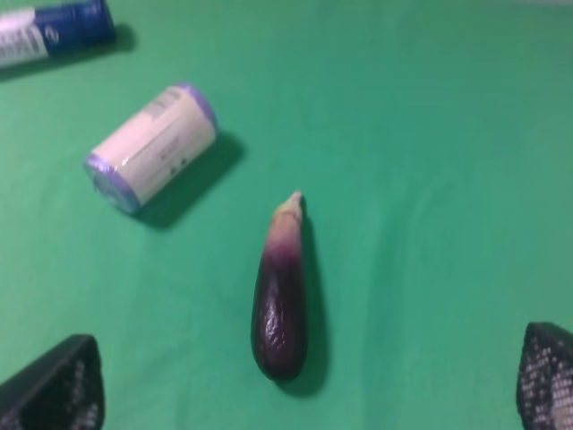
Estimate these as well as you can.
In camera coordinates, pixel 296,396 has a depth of 40.3 centimeters.
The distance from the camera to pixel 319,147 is 52.4 centimeters.
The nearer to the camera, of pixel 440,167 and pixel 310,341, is pixel 310,341.
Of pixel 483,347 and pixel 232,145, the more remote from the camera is pixel 232,145.
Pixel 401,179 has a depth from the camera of 50.3 centimeters.
